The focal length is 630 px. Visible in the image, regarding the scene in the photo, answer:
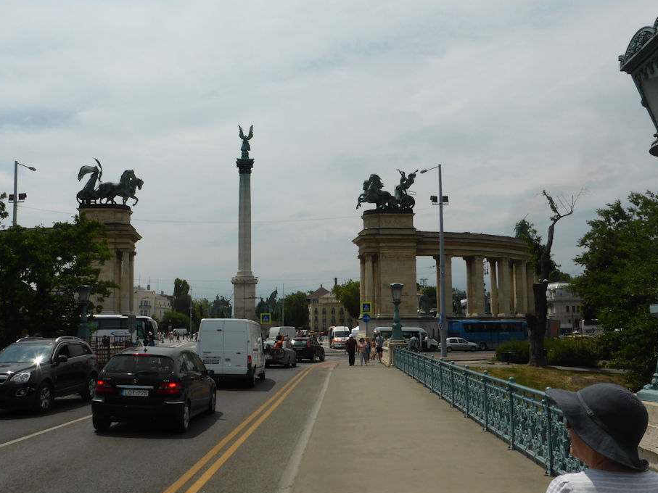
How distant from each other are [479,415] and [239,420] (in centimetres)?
506

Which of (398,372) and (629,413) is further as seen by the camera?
(398,372)

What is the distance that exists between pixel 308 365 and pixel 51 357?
25.0 metres

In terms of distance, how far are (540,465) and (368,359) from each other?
33.1 metres

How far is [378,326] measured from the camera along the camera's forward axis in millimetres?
62006

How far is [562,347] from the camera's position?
37482 millimetres

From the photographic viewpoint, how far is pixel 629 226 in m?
34.6

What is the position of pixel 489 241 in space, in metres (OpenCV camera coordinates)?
(17.67, -0.49, 71.08)

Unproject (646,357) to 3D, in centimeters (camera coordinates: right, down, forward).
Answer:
(1072, 376, 2202)

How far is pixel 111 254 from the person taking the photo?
95.8 feet

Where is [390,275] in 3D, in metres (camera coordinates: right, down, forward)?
(6.22, 3.02, 64.66)

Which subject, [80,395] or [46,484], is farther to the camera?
[80,395]

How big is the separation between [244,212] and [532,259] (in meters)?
26.8

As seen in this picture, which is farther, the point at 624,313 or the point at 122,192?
the point at 122,192

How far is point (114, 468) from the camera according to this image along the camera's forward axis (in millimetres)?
8448

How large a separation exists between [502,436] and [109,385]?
6.89 metres

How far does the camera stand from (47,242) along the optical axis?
25.8m

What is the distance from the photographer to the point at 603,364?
38.2 meters

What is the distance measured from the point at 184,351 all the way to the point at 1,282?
15838mm

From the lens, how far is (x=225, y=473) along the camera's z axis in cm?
834

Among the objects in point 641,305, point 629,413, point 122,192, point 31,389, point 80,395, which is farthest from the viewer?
point 122,192

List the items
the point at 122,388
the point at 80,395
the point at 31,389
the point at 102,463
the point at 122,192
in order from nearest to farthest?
the point at 102,463 → the point at 122,388 → the point at 31,389 → the point at 80,395 → the point at 122,192

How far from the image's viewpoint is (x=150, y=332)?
48210 millimetres
